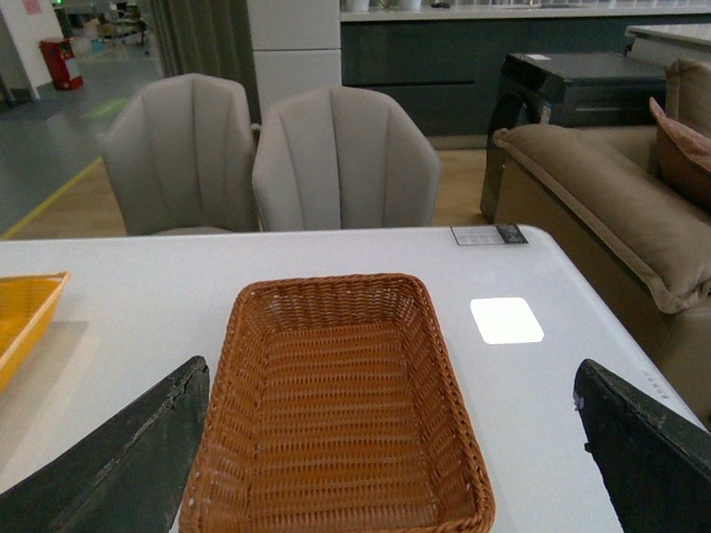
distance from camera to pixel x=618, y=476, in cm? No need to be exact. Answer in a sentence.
From the viewpoint of this photo, pixel x=618, y=476 is 8 centimetres away.

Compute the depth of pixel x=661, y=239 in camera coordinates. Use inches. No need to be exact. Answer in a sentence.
The camera is separated from pixel x=661, y=239 by 37 inches.

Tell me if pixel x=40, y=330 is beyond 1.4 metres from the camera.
no

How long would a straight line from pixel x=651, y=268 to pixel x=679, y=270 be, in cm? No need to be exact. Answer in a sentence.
From pixel x=651, y=268 to pixel x=679, y=270 it is 5 centimetres.

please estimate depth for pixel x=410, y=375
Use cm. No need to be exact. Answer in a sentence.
From where the picture was taken, pixel x=410, y=375 is about 52 centimetres away.

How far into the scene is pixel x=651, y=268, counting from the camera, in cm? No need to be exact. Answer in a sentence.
Measured from the camera, pixel x=651, y=268 is 93 centimetres away.

